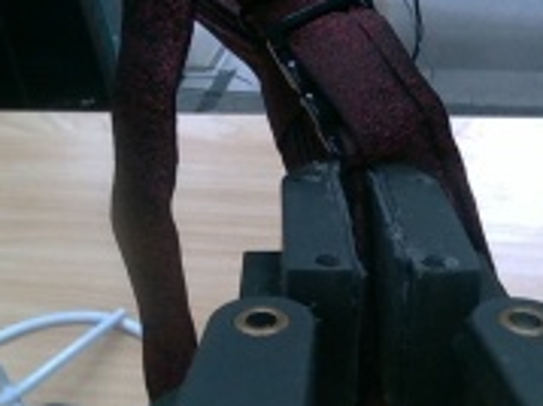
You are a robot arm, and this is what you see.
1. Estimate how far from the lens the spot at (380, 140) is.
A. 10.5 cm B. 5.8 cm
A.
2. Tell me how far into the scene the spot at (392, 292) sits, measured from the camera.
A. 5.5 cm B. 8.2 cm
B.
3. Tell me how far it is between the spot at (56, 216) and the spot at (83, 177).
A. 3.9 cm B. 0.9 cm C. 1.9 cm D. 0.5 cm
A.
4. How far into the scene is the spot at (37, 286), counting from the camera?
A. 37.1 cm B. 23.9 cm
A.
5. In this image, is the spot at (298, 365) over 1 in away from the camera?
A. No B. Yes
B.
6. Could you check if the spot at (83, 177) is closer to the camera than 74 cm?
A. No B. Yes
B.
